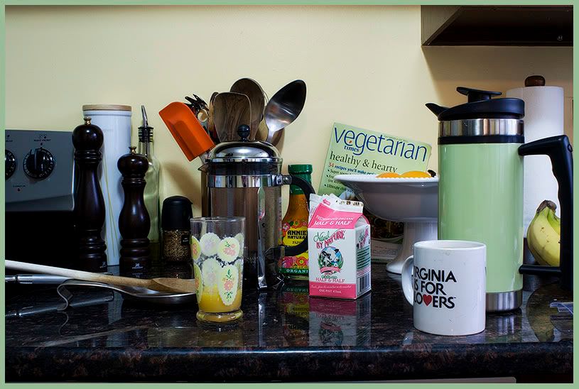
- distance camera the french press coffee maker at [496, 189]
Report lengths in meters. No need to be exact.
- 1.0 m
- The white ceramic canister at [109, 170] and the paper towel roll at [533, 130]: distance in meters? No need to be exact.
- 0.7 m
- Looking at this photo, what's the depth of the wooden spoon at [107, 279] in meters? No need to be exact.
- 1.1 m
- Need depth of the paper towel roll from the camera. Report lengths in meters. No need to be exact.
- 1.3 m
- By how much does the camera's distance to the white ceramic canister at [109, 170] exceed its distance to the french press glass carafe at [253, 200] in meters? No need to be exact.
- 0.2 m
